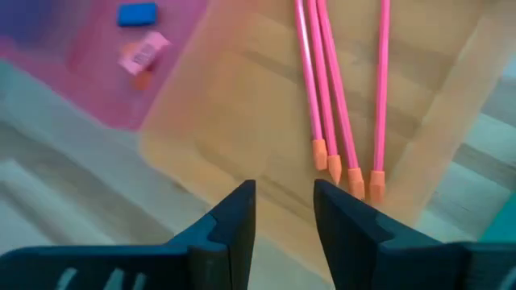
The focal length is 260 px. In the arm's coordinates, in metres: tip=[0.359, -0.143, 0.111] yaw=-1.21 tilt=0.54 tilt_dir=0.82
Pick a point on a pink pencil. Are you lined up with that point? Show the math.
Pink pencil: pixel (355, 178)
Spot straight below the gripper: (311, 183)
Offset right in the picture ≈ 0.037 m
Offset up in the picture ≈ 0.004 m
Picture right, in the arm's axes = (cos(yaw), sin(yaw)) = (cos(-1.21), sin(-1.21)) = (0.353, -0.936)
Picture up, in the arm's axes = (-sin(yaw), cos(yaw)) = (0.936, 0.353)
Move = offset right × picture right + offset up × picture up = 0.037 × (0.353, -0.936) + 0.004 × (0.936, 0.353) = (0.017, -0.033) m
Goal = tip + move = (0.359, -0.143) + (0.017, -0.033) = (0.376, -0.176) m
Distance to move = √(0.017² + (-0.033)²) = 0.037 m
Lined up (within 0.02 m)? 0.037 ≥ 0.02, so no
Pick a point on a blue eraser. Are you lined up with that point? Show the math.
Blue eraser: pixel (137, 14)
Spot straight below the gripper: (311, 183)
Offset right in the picture ≈ -0.176 m
Offset up in the picture ≈ 0.174 m
Picture right, in the arm's axes = (cos(yaw), sin(yaw)) = (cos(-1.21), sin(-1.21)) = (0.353, -0.936)
Picture up, in the arm's axes = (-sin(yaw), cos(yaw)) = (0.936, 0.353)
Move = offset right × picture right + offset up × picture up = -0.176 × (0.353, -0.936) + 0.174 × (0.936, 0.353) = (0.101, 0.226) m
Goal = tip + move = (0.359, -0.143) + (0.101, 0.226) = (0.460, 0.083) m
Distance to move = √(0.101² + 0.226²) = 0.248 m
Lined up (within 0.02 m)? 0.248 ≥ 0.02, so no
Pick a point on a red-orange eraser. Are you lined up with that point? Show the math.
Red-orange eraser: pixel (376, 185)
Spot straight below the gripper: (311, 183)
Offset right in the picture ≈ 0.053 m
Offset up in the picture ≈ -0.002 m
Picture right, in the arm's axes = (cos(yaw), sin(yaw)) = (cos(-1.21), sin(-1.21)) = (0.353, -0.936)
Picture up, in the arm's axes = (-sin(yaw), cos(yaw)) = (0.936, 0.353)
Move = offset right × picture right + offset up × picture up = 0.053 × (0.353, -0.936) + (-0.002) × (0.936, 0.353) = (0.017, -0.050) m
Goal = tip + move = (0.359, -0.143) + (0.017, -0.050) = (0.376, -0.193) m
Distance to move = √(0.017² + (-0.050)²) = 0.053 m
Lined up (within 0.02 m)? 0.053 ≥ 0.02, so no
